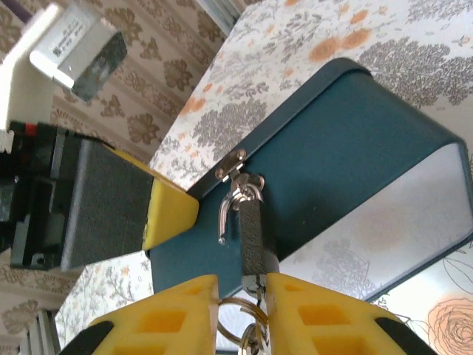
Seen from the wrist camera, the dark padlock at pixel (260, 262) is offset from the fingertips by 7 millimeters right.
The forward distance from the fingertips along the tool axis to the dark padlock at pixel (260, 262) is 14 millimeters.
